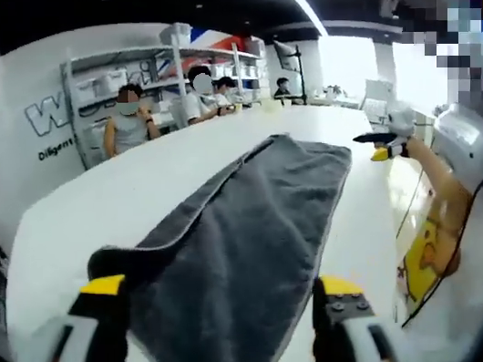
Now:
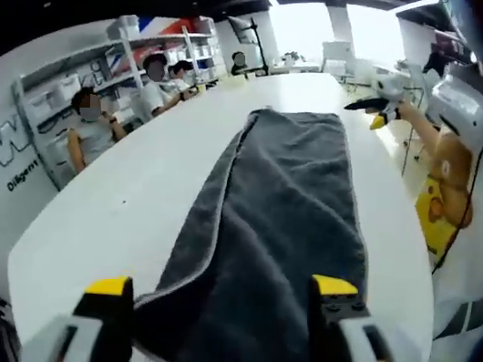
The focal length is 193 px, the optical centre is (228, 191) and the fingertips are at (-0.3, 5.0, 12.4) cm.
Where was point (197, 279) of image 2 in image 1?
[154, 251]
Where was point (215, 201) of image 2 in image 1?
[201, 201]
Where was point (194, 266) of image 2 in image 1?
[160, 244]
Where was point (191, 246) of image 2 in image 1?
[166, 230]
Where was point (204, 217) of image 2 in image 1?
[186, 212]
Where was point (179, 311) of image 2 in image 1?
[134, 272]
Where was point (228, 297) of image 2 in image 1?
[175, 274]
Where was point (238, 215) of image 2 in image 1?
[213, 217]
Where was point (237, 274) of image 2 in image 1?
[190, 260]
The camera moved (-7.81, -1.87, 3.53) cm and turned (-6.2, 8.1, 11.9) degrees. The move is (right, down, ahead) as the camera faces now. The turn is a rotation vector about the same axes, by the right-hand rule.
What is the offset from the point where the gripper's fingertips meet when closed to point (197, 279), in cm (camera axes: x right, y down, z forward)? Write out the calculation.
In image 1: (154, 251)
Lens distortion: small
With the camera's turn undone = (154, 251) rotated by (6.2, -8.1, -11.9) degrees = (137, 249)
Shift in x = 137 − 197 = -60 px
Pixels from centre = 137 − 228 = -91 px
Depth = (focal length × move right − pixels from centre × move ahead) / shift = (193 × (-7.81) − (-91) × 3.53) / (-60) = (-1507.33 − (-321.23)) / (-60) = -1186.1 / (-60) = 19.8 cm
Right of the camera ≈ -3.5 cm
Down from the camera ≈ 9.8 cm
From the fingertips = (right, down, depth) − fingertips = (-3.5, 9.8, 19.8) − (-0.3, 5.0, 12.4) = (-3.2, 4.8, 7.4) cm
Between the fingers? no
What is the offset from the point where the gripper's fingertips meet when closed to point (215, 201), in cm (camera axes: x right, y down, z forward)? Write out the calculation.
In image 1: (201, 201)
Lens distortion: small
With the camera's turn undone = (201, 201) rotated by (6.2, -8.1, -11.9) degrees = (173, 189)
Shift in x = 173 − 215 = -42 px
Pixels from centre = 173 − 228 = -55 px
Depth = (focal length × move right − pixels from centre × move ahead) / shift = (193 × (-7.81) − (-55) × 3.53) / (-42) = (-1507.33 − (-194.15)) / (-42) = -1313.18 / (-42) = 31.3 cm
Right of the camera = (x − centre x) × depth / focal length = (215 − 228) × 31.3 / 193 = -2.1 cm
Down from the camera = (y − centre y) × depth / focal length = (201 − 191) × 31.3 / 193 = 1.6 cm
From the fingertips = (right, down, depth) − fingertips = (-2.1, 1.6, 31.3) − (-0.3, 5.0, 12.4) = (-1.8, -3.4, 18.9) cm
Between the fingers? no
